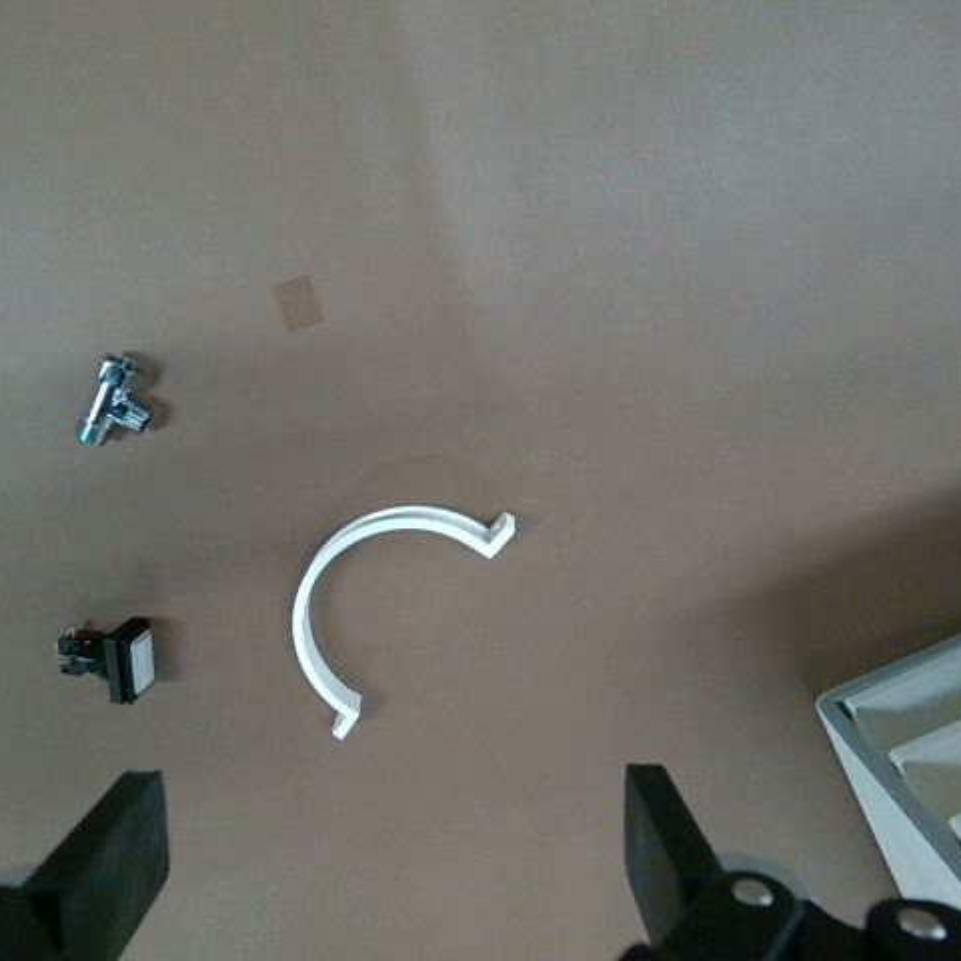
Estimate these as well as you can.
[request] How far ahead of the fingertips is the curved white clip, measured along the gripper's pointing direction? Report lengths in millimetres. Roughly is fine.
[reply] 347 mm.
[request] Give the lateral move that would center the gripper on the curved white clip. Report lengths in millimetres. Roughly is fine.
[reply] 8 mm to the right.
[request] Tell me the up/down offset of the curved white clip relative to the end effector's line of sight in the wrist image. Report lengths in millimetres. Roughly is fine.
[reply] 11 mm up.
